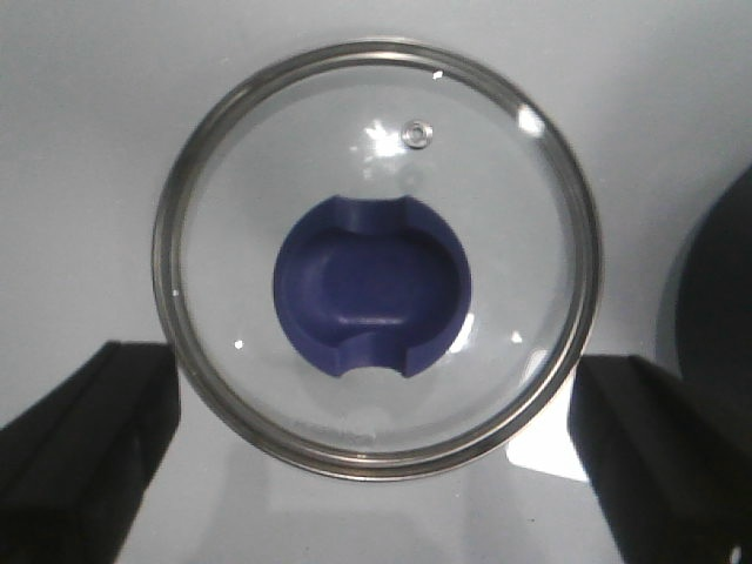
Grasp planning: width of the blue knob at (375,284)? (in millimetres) 61 mm
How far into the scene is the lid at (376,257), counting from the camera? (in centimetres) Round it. 19 cm
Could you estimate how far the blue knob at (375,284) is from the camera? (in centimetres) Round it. 19 cm
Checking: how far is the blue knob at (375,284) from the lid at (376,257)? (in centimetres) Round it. 1 cm
